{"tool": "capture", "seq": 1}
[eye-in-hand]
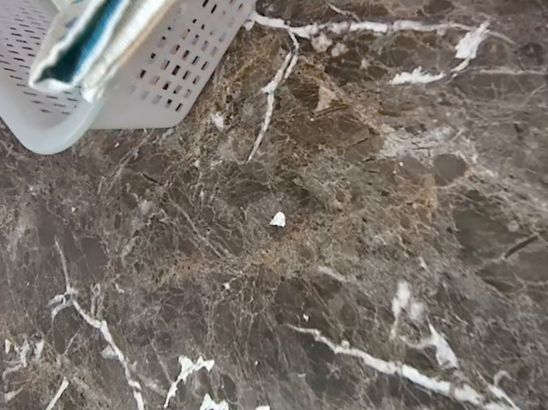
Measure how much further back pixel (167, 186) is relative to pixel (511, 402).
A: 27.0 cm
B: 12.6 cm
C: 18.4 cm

B

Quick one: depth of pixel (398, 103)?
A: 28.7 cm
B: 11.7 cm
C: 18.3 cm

A

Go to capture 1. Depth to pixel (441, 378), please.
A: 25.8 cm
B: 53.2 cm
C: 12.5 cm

A

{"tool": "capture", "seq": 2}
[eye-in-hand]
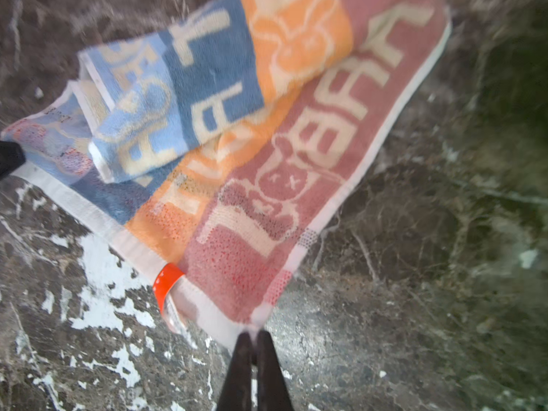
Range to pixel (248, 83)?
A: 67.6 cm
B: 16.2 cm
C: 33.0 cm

B

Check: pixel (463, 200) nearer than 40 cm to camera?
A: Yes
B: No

A

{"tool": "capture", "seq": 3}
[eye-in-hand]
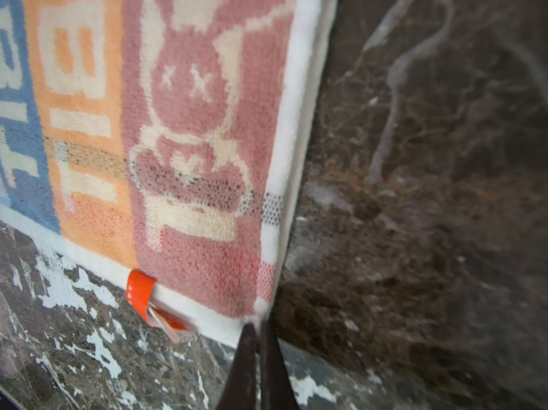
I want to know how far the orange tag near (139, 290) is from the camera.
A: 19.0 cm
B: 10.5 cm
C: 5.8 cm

B

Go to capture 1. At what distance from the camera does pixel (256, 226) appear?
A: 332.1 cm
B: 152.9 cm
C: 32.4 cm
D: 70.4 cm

C

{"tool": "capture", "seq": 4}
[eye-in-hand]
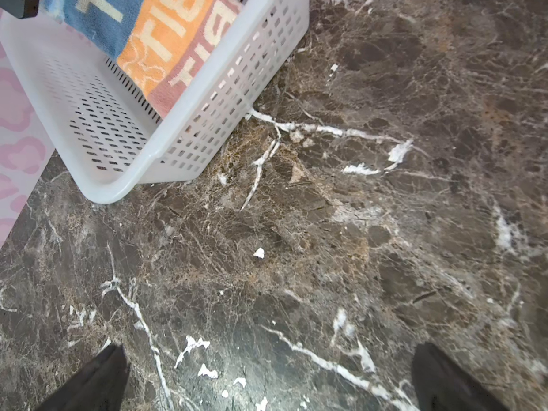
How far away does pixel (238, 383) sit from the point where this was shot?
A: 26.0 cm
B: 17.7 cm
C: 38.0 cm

A

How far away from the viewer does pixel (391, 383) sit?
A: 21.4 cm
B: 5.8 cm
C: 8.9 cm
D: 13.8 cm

A

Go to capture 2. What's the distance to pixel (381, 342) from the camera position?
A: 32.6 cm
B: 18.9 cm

B

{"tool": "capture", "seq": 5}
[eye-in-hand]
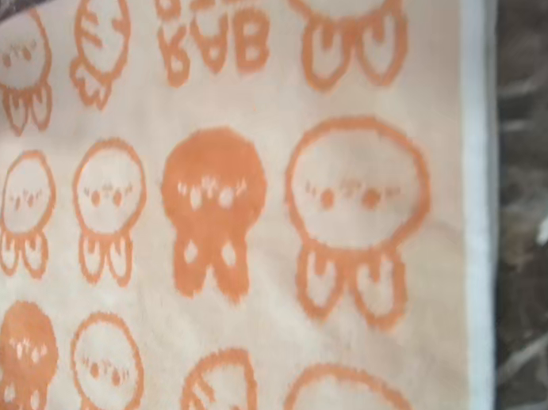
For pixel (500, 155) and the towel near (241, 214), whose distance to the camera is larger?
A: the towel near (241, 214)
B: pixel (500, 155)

A

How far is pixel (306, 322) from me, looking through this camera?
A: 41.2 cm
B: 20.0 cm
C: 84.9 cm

B

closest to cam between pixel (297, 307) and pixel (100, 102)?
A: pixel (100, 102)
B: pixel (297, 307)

B

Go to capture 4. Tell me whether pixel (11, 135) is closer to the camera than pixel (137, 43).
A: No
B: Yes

A

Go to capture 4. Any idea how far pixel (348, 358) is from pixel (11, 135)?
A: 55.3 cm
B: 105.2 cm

A

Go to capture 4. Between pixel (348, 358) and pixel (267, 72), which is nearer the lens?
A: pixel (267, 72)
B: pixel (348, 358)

B

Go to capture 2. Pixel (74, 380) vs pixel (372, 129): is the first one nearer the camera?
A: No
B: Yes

A

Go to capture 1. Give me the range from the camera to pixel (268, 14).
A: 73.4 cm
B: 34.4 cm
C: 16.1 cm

B

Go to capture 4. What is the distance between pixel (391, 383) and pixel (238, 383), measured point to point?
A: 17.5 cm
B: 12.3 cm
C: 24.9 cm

B

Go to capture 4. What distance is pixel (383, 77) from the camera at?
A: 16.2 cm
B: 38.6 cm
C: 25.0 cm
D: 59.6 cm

C

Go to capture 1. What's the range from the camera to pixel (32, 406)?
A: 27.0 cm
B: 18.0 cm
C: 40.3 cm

C

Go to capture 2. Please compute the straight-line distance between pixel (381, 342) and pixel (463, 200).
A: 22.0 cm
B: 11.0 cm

B

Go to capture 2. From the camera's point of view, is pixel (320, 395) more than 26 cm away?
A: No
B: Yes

A

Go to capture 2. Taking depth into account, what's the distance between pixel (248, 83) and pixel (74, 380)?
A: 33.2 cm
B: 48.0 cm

A

